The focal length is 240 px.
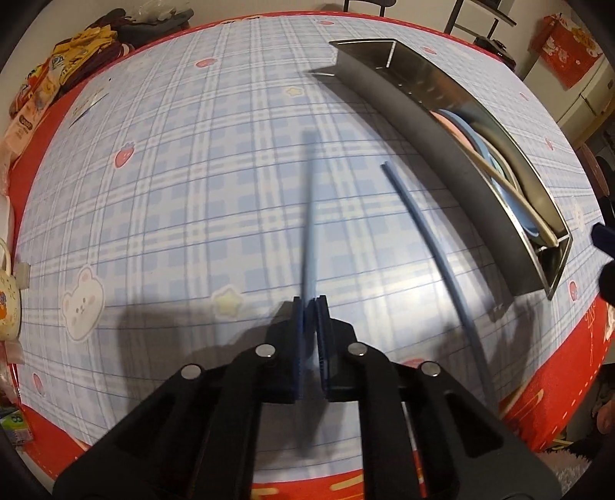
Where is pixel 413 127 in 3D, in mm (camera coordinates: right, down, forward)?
(85, -95, 159)

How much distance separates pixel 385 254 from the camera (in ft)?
0.468

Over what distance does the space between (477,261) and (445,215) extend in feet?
0.142

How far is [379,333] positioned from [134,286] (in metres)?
0.161

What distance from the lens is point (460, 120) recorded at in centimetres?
16.1

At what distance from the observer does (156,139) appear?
168 millimetres

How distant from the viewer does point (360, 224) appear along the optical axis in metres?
0.148

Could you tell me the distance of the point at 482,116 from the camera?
0.507 ft

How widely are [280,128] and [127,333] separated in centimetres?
19.1

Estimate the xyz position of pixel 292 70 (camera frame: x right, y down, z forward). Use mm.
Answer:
(-16, -189, 203)

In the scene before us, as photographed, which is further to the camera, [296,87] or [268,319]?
[296,87]

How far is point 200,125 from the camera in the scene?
0.173 meters

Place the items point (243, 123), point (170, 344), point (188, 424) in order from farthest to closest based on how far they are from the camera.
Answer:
point (243, 123) > point (170, 344) > point (188, 424)

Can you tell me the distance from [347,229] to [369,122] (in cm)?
10.4

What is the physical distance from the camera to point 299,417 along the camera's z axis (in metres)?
0.110

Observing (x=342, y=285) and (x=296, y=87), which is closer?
(x=342, y=285)

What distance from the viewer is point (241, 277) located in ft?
0.441

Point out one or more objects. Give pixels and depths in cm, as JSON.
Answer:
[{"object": "counter", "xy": [161, 200], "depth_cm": 14.8}]
